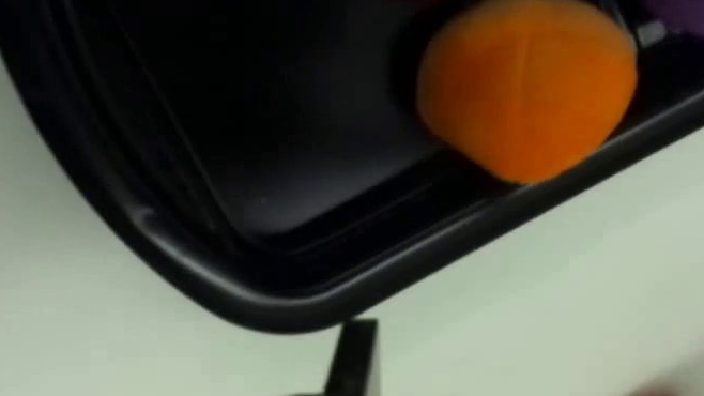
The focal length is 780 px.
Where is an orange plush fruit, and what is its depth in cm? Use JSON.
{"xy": [530, 62], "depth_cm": 20.3}
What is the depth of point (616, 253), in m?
0.279
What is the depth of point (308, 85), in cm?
23.3
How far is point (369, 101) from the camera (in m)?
0.239
